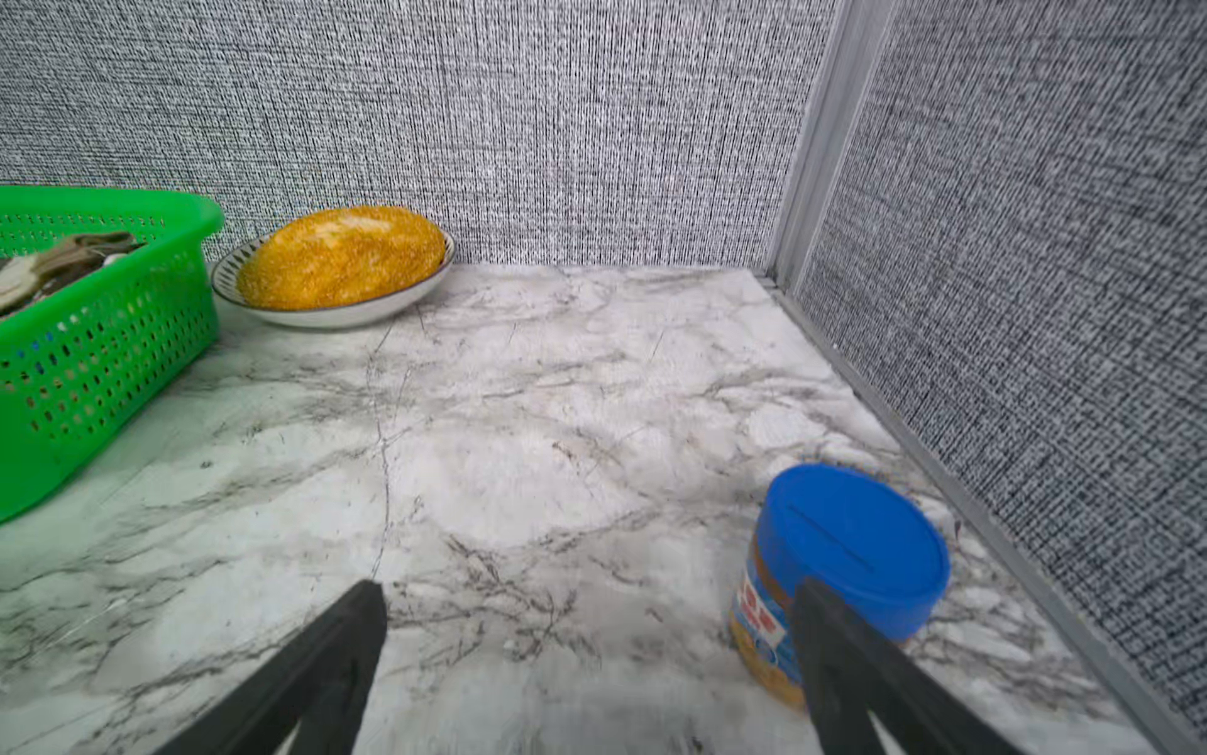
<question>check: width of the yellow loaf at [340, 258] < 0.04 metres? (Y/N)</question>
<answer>N</answer>
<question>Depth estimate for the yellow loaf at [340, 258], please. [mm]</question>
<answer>348 millimetres</answer>
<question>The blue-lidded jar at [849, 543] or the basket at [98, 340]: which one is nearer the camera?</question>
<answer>the blue-lidded jar</answer>
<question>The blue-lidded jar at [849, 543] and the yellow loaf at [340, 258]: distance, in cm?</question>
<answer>38.4 centimetres</answer>
